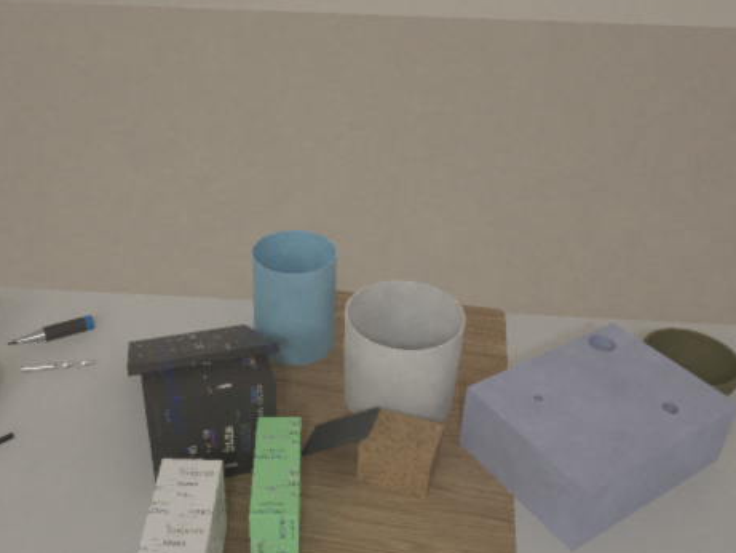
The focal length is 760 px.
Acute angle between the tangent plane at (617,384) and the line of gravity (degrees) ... 90°
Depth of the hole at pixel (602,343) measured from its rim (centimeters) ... 1 centimetre
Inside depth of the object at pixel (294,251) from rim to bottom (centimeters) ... 11 centimetres
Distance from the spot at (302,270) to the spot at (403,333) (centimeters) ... 14 centimetres
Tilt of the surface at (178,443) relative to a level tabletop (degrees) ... 90°
